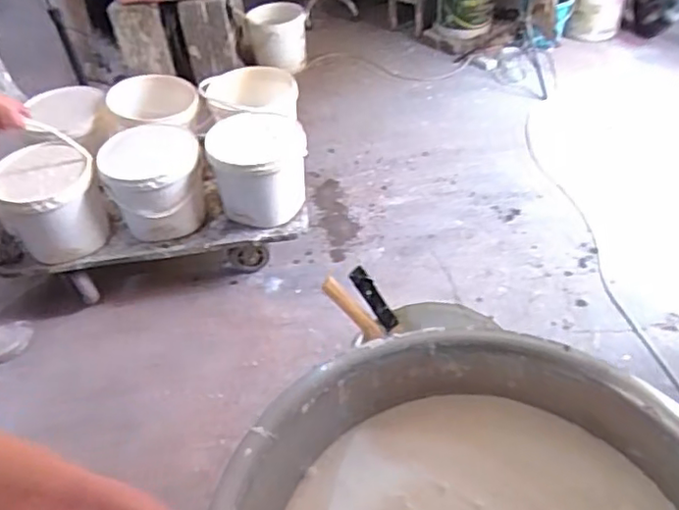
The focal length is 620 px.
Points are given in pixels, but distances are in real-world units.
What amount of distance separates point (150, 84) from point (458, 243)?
1096 millimetres

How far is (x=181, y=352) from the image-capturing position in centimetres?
173.9

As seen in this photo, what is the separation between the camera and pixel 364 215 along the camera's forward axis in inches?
82.80

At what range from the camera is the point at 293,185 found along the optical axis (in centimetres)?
172.4

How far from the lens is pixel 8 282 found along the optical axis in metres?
2.068

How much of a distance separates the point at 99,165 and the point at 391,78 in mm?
1474

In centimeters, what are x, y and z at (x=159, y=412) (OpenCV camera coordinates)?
(-45.9, 40.1, 156.8)

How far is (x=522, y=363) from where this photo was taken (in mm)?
702

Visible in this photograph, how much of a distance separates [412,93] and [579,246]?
3.532 feet

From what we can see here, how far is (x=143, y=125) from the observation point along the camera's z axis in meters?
1.748

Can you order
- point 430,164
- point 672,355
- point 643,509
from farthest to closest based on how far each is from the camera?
1. point 430,164
2. point 672,355
3. point 643,509

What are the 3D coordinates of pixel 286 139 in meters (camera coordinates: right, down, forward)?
(-0.145, -0.312, 1.666)

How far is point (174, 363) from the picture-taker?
67.09 inches

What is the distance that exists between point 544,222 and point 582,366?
1405 mm

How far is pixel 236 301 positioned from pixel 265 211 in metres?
0.311

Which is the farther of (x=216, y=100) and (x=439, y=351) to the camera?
(x=216, y=100)

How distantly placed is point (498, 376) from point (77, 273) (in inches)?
57.13

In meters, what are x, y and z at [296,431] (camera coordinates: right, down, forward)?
(-0.046, 0.190, 0.663)

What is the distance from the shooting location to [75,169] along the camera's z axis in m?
1.686

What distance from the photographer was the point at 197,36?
2690 millimetres

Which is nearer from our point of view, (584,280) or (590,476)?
(590,476)

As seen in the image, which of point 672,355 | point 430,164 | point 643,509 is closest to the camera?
point 643,509

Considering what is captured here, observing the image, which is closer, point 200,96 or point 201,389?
point 201,389
